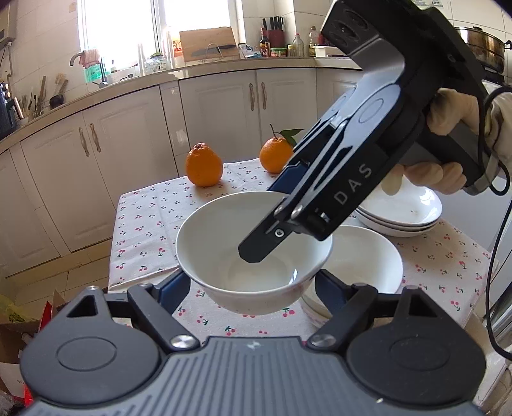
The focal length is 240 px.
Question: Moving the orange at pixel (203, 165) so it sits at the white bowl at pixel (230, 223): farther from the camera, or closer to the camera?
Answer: Closer

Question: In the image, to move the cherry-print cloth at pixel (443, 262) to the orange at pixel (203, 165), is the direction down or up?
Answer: Up

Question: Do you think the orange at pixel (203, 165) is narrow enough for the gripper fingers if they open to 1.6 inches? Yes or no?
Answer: No

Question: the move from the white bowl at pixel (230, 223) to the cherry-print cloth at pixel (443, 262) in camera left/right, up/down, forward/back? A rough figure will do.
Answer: Right: 12 inches, down: 3 inches, forward: 3 inches

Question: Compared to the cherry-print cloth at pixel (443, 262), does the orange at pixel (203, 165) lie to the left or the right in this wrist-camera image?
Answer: Left

